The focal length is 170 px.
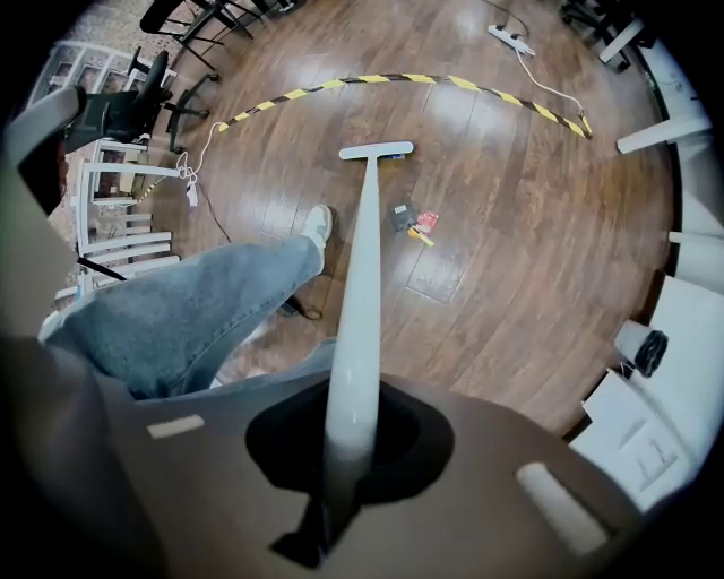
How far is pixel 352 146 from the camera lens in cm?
52.2

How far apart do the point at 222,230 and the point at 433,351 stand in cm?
121.0

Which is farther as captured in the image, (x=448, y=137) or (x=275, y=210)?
(x=275, y=210)

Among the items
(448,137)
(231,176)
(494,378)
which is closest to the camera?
(448,137)

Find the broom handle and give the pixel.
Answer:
(360,283)

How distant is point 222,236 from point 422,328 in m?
1.104

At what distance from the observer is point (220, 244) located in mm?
804

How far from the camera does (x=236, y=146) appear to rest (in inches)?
24.77

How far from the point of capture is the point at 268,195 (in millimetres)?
653

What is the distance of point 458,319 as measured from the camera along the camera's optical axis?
0.582 metres

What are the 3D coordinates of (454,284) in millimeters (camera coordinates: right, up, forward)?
(338, 3, 557)

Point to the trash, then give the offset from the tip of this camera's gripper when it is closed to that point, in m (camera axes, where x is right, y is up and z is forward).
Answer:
(408, 221), offset (0.178, 0.270, 0.439)

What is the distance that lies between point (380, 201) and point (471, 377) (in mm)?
815

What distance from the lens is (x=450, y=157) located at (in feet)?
1.483

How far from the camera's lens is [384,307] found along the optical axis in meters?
0.646

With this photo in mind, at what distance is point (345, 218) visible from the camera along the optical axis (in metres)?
0.600

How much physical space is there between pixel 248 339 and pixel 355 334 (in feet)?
3.672

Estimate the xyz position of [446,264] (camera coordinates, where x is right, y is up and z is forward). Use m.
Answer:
(0.302, 0.073, 0.548)

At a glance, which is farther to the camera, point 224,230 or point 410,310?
point 224,230
